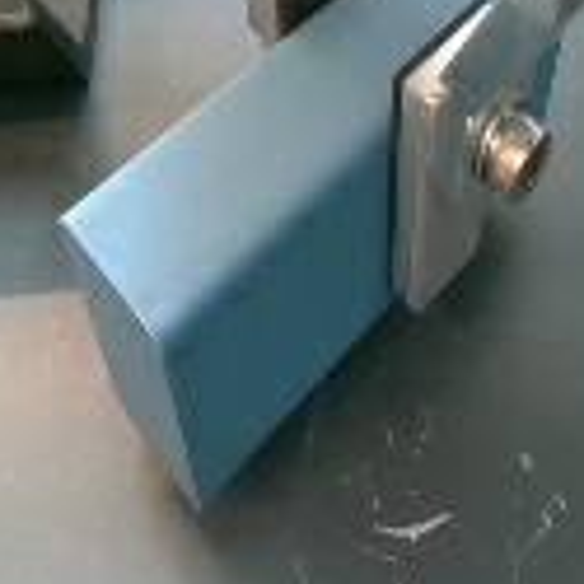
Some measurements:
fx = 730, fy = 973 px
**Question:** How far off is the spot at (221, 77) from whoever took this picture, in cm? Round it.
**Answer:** Approx. 20 centimetres.

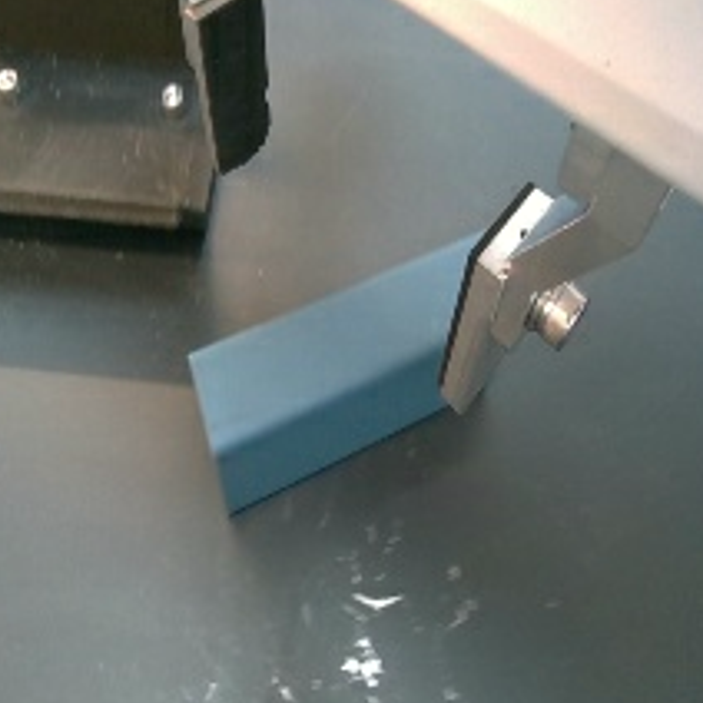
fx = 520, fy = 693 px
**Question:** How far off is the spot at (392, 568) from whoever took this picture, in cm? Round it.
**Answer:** Approx. 17 centimetres.

